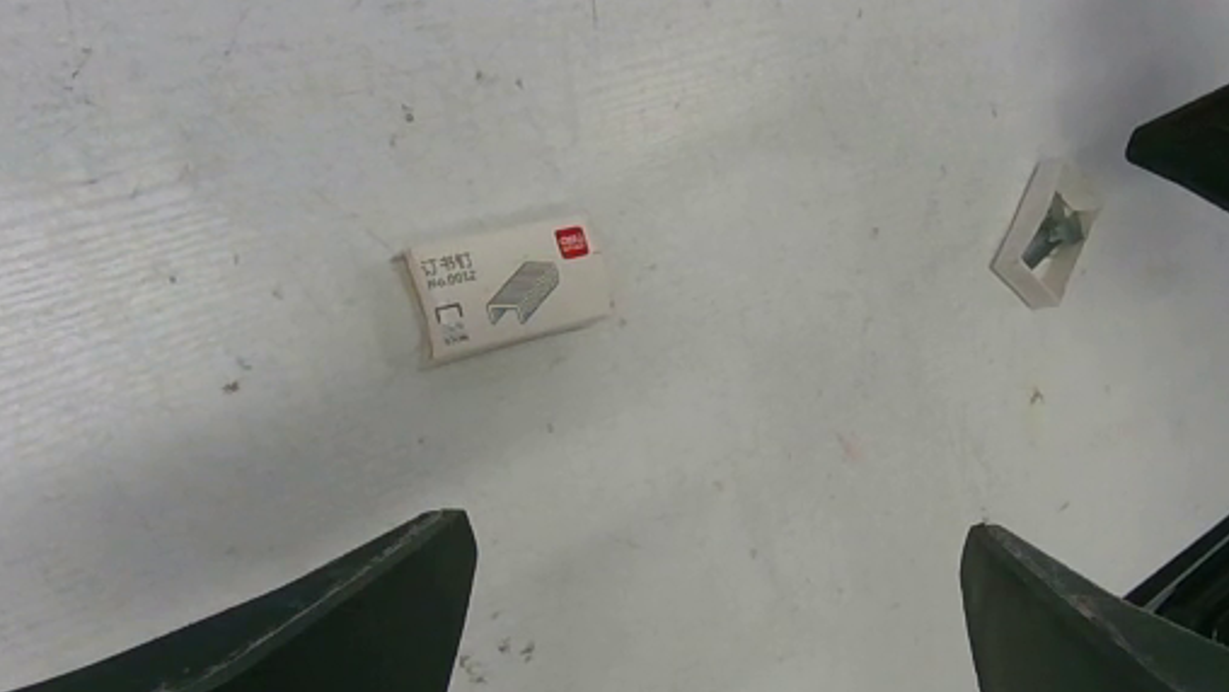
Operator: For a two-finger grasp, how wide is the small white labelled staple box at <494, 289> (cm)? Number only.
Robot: 3
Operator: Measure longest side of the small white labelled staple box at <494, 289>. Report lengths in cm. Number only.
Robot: 5
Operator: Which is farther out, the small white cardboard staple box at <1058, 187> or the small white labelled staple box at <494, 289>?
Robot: small white cardboard staple box
